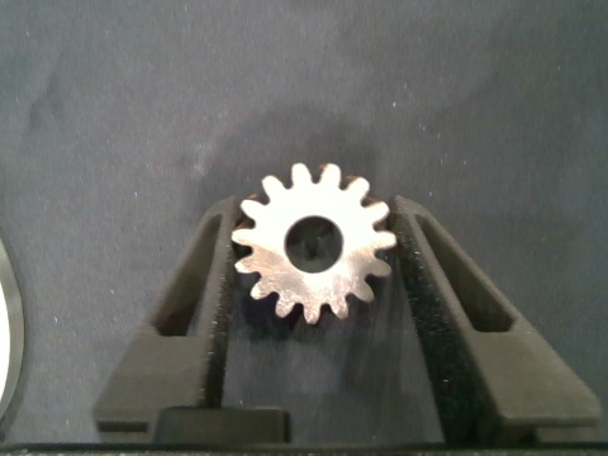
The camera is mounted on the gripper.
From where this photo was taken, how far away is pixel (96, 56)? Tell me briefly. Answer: Approximately 12.1 cm.
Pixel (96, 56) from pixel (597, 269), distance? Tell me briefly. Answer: Close to 16.9 cm.
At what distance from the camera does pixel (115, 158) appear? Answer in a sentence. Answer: It's 12.5 cm away.
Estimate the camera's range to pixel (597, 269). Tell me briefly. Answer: Estimated at 13.5 cm.
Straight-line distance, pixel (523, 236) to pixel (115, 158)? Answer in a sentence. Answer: That's roughly 13.0 cm.
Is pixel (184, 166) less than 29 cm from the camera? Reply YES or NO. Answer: YES
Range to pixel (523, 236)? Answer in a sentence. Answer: The depth is 13.3 cm.
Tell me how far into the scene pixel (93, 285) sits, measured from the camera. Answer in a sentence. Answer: The depth is 13.0 cm.
